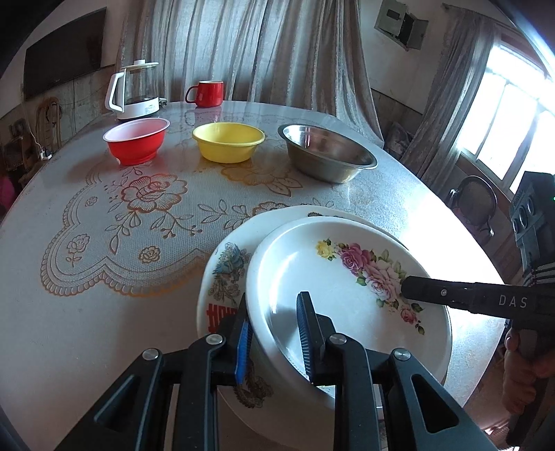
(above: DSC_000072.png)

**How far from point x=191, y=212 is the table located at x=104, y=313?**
13.9 centimeters

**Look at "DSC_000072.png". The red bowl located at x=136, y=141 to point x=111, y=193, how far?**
8.2 centimeters

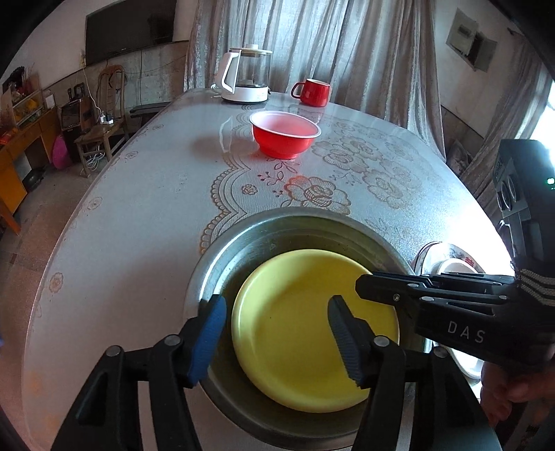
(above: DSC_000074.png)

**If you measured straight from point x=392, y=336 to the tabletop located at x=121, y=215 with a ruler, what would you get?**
29.4 centimeters

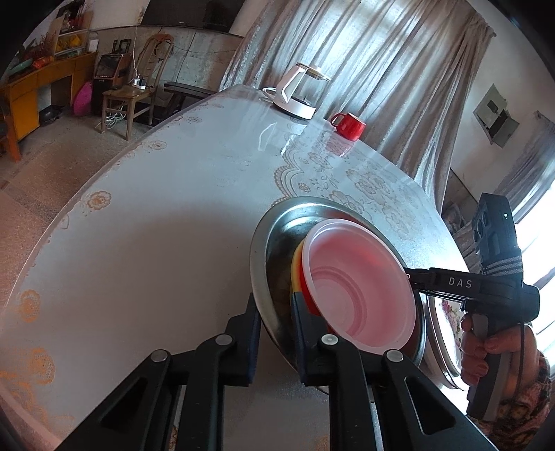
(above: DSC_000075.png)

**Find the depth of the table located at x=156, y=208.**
17.5 centimeters

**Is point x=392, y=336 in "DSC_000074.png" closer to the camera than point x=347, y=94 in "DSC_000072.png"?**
yes

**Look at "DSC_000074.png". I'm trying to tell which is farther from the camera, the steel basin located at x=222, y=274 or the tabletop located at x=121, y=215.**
the tabletop

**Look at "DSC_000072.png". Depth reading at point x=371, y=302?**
15.6 centimeters

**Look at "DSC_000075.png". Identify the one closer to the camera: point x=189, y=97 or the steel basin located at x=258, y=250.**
the steel basin located at x=258, y=250

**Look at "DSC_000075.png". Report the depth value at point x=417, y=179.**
158.6 centimeters

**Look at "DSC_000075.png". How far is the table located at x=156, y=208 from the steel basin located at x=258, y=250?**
11.7 centimeters

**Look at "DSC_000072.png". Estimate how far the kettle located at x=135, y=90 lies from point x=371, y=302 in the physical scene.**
199.9 centimeters

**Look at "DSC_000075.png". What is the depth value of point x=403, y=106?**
130.1 centimeters

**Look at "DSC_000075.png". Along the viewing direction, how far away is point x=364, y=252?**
17.5 centimeters

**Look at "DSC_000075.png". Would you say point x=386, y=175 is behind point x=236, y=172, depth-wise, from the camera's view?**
yes

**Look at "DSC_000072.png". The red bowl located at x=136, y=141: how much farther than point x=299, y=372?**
15.1 centimeters

